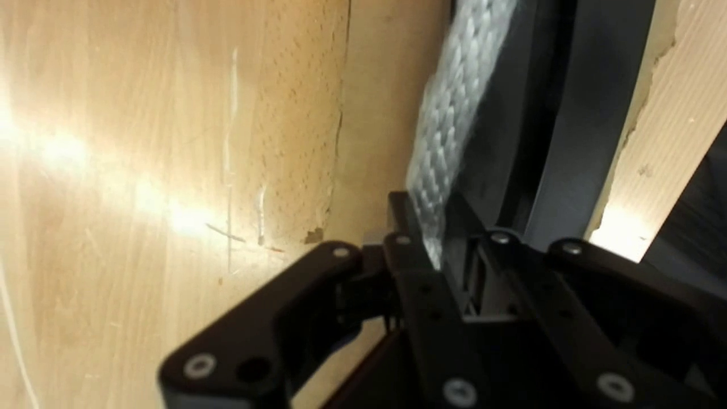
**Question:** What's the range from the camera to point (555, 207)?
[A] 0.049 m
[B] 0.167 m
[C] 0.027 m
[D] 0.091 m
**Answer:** [B] 0.167 m

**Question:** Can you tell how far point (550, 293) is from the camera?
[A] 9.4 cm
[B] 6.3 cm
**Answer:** [A] 9.4 cm

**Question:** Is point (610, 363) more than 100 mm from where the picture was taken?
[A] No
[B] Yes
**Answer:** [A] No

